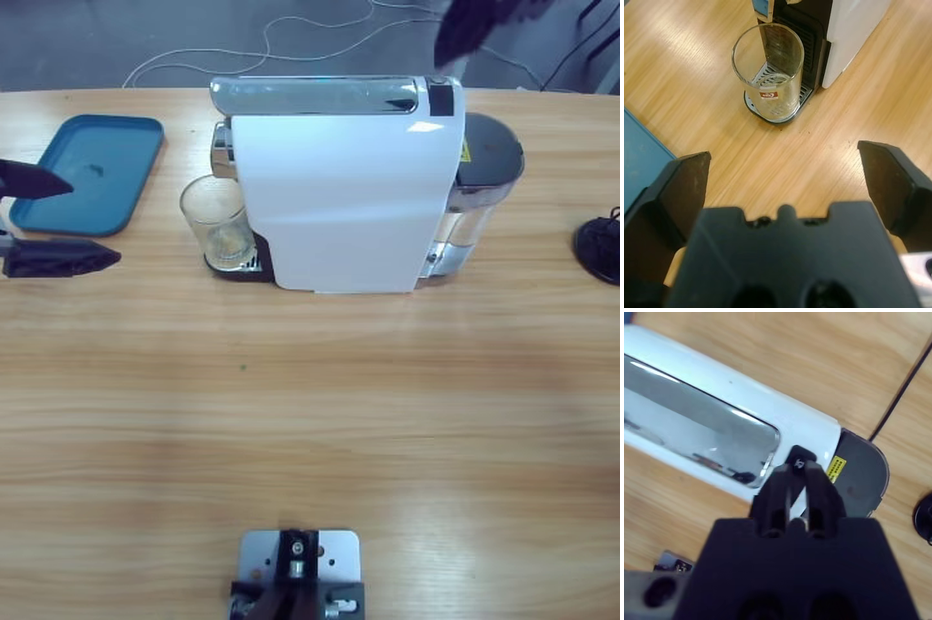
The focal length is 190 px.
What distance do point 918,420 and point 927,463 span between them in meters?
0.082

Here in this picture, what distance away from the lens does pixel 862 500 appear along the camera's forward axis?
0.187 m

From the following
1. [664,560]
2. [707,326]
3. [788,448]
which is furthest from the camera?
[664,560]

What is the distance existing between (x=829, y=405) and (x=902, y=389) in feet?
0.407

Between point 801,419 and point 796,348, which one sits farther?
point 796,348

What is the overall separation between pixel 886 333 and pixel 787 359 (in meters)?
0.164

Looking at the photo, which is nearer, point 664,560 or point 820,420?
point 820,420

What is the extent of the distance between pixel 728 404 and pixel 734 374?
3.4cm

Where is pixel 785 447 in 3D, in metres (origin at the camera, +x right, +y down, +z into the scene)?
(0.005, -0.013, 0.136)

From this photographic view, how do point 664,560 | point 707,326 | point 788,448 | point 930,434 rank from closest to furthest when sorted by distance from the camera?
point 788,448, point 930,434, point 707,326, point 664,560

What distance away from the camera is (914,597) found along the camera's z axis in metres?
0.369

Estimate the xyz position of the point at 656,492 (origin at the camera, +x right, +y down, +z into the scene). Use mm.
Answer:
(-247, 54, 413)

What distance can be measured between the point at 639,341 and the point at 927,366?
0.384m

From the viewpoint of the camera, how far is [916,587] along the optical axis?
36.6 cm

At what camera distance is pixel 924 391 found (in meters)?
0.302

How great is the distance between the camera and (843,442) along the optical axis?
17.8 centimetres

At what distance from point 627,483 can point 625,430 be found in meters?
0.333

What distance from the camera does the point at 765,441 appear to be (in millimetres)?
138

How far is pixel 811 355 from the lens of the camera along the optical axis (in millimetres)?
322

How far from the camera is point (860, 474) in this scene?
18.2cm

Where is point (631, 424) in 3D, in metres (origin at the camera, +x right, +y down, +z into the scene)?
(-0.106, -0.030, 0.152)

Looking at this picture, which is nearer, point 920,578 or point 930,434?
point 930,434

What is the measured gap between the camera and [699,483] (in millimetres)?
395
